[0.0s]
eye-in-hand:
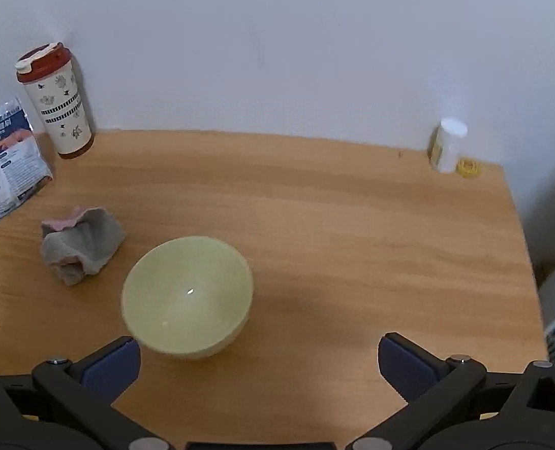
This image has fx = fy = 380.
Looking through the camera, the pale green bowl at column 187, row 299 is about thirty-four centimetres away.
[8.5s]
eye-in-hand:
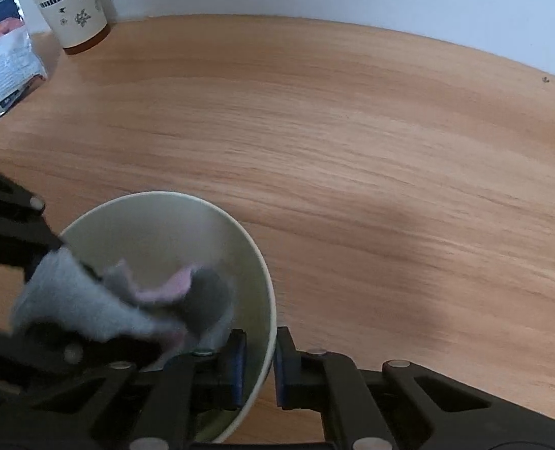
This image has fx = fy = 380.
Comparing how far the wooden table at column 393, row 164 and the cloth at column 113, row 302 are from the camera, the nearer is the cloth.
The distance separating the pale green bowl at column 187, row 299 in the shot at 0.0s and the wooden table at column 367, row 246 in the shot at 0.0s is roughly twenty centimetres.
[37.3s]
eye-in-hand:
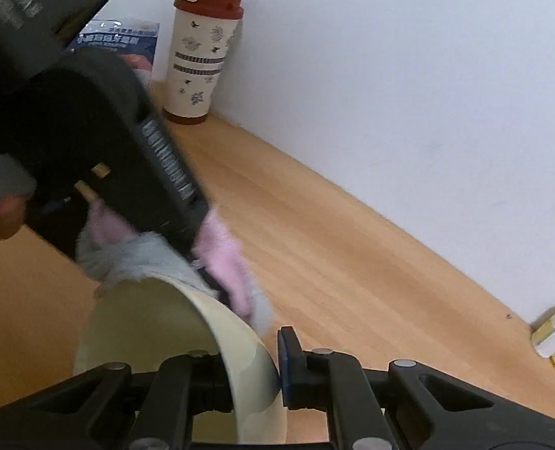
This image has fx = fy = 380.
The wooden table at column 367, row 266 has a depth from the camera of forty centimetres.
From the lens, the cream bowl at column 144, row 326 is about fifteen centimetres away.
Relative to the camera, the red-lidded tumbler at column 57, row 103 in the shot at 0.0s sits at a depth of forty-six centimetres.
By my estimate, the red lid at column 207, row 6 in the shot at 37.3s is thirty-nine centimetres from the camera.
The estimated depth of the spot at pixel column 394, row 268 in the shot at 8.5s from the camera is twenty centimetres.
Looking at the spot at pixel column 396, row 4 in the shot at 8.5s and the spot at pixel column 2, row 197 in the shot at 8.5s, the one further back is the spot at pixel column 396, row 4 in the shot at 8.5s.
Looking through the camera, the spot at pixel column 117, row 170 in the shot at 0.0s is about fifty-two centimetres away.
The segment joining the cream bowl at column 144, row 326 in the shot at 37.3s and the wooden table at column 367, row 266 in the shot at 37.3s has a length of twenty-nine centimetres.
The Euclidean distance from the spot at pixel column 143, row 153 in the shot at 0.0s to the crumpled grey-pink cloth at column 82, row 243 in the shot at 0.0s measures twenty-one centimetres.
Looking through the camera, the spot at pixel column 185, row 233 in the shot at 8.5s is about fifteen centimetres away.
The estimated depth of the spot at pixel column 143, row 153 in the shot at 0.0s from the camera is fifty-four centimetres.
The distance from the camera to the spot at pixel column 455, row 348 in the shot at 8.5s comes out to seventeen centimetres.
